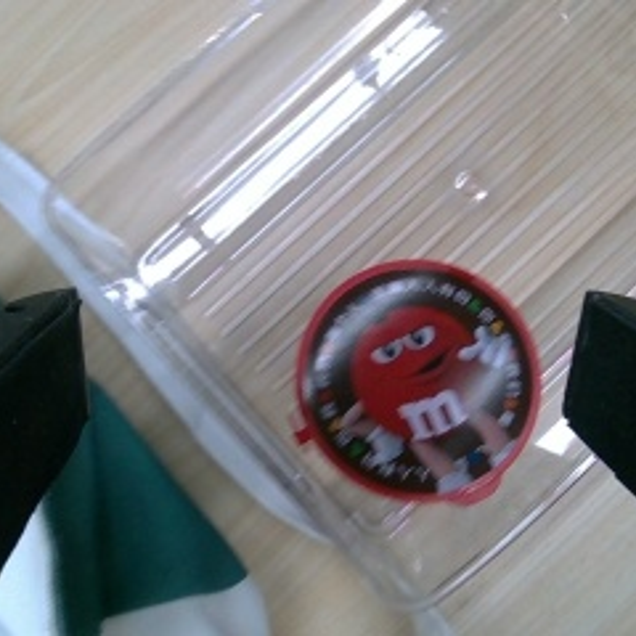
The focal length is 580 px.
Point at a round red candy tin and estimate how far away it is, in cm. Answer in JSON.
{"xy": [417, 356], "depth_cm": 15.0}
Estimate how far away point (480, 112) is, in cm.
24.4
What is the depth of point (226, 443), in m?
0.230
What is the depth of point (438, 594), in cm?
21.8
